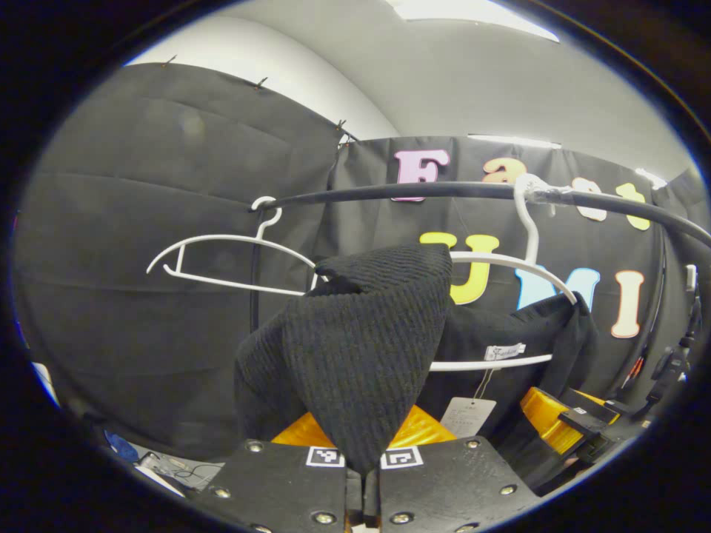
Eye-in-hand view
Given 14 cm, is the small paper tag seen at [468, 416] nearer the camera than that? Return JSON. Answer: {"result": false}
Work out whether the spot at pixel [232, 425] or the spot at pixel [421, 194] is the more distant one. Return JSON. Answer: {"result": "spot at pixel [232, 425]"}
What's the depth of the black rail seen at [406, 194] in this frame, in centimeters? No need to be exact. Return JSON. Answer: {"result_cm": 26}
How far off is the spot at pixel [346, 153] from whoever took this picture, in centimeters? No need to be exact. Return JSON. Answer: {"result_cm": 131}
